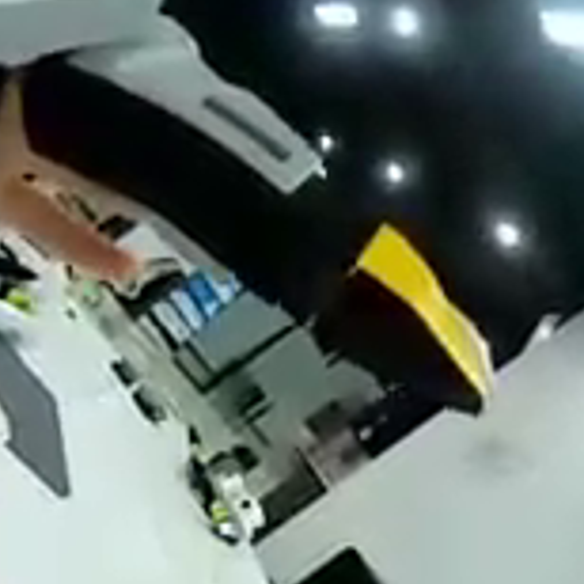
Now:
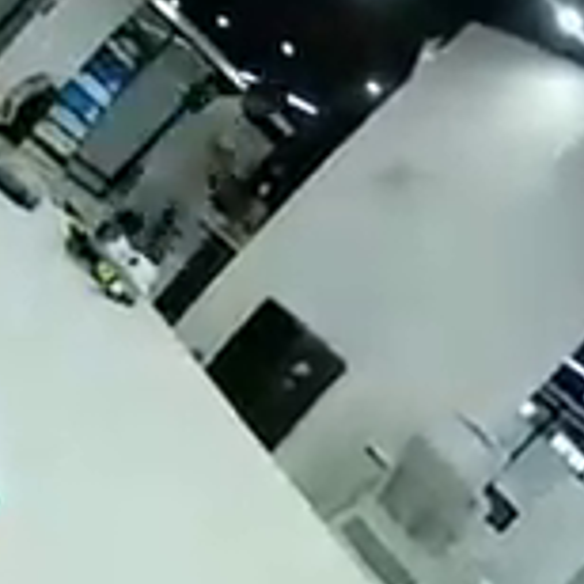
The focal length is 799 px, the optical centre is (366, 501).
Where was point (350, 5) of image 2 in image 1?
[478, 265]
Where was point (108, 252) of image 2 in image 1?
[222, 488]
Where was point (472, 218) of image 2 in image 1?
[556, 503]
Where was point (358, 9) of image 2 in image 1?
[484, 271]
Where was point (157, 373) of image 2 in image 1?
out of view
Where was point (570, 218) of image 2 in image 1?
out of view
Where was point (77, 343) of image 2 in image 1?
[179, 582]
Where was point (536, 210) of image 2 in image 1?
out of view
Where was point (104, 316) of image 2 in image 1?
[204, 553]
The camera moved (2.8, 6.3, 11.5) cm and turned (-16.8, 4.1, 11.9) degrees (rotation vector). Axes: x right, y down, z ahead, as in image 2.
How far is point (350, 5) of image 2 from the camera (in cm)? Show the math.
In image 1: (478, 265)
Lens distortion: too large to triangulate
Depth ≈ 422.6 cm
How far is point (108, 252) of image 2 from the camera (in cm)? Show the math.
In image 1: (222, 488)
Lens distortion: too large to triangulate
Depth ≈ 143.6 cm
